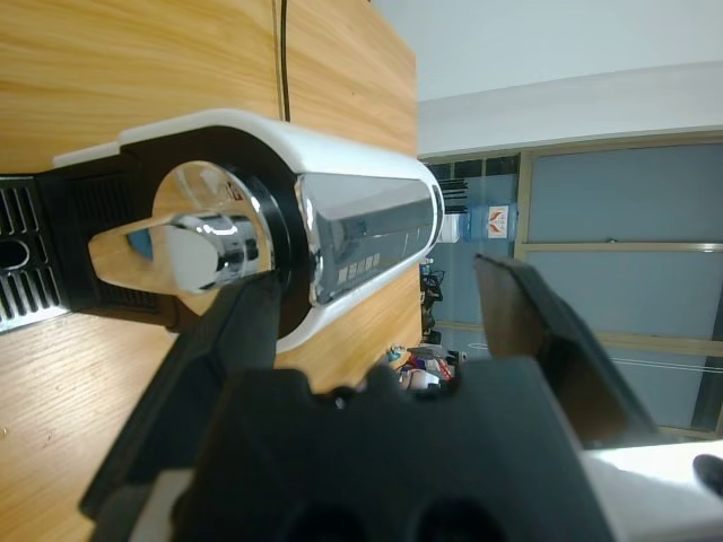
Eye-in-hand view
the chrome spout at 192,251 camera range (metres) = 0.12
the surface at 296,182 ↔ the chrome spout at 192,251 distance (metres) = 0.04
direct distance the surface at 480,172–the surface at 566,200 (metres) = 0.52
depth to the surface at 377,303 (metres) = 0.75
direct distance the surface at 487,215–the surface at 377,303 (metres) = 1.62
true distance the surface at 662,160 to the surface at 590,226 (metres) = 0.47
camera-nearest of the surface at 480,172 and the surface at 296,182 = surface at 296,182
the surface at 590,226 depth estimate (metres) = 1.95
